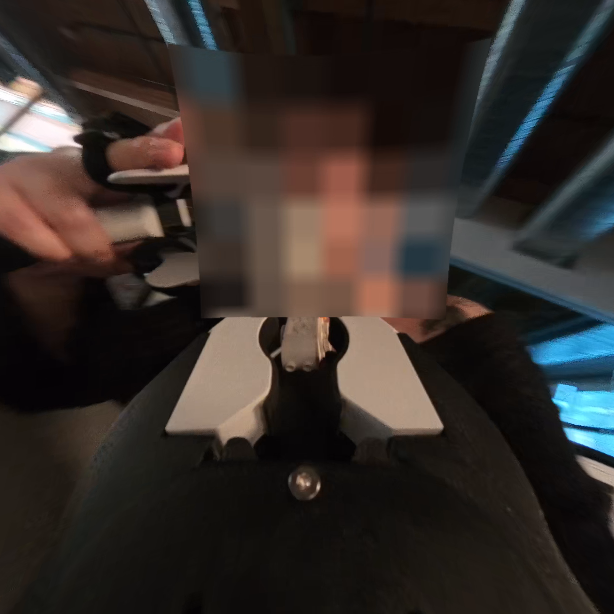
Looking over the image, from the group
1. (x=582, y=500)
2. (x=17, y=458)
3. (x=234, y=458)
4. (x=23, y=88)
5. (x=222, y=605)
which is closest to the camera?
(x=222, y=605)

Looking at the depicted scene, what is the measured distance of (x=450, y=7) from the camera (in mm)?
1586

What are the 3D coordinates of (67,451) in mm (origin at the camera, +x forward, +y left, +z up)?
(165, 153, -93)

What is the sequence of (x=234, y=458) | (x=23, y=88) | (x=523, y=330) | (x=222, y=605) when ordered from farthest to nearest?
1. (x=23, y=88)
2. (x=523, y=330)
3. (x=234, y=458)
4. (x=222, y=605)

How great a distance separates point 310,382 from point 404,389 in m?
0.20

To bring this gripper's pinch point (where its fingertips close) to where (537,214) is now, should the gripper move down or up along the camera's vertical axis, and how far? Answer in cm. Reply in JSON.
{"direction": "up", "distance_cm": 69.8}

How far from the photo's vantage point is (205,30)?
1.93 meters

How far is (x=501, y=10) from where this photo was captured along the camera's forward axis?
149.6 cm

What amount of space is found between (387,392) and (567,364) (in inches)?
194.65

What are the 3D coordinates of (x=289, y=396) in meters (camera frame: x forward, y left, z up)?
(0.253, 0.017, -0.088)

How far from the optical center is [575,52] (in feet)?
4.02

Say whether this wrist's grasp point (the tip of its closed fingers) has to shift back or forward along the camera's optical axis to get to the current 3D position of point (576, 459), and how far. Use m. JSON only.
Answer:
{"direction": "forward", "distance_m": 0.052}

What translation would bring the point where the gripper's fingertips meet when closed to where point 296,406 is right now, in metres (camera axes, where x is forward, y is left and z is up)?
(0.100, 0.010, -0.113)

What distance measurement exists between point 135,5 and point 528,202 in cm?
456.7

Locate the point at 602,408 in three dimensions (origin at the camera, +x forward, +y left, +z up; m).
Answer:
(3.069, -3.526, -1.213)

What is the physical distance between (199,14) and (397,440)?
9.491 ft

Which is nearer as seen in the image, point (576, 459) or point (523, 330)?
point (576, 459)

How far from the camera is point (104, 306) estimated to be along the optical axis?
27.7cm

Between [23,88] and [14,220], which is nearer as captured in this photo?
[14,220]

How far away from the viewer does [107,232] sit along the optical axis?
176mm

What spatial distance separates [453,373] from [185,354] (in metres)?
0.26

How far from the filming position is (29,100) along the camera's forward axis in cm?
414.2

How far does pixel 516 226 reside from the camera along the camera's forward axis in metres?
2.36

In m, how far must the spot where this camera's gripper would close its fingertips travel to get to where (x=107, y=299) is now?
0.25

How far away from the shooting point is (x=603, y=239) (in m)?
2.22

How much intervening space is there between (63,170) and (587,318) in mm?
4017

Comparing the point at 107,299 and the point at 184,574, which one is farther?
the point at 107,299
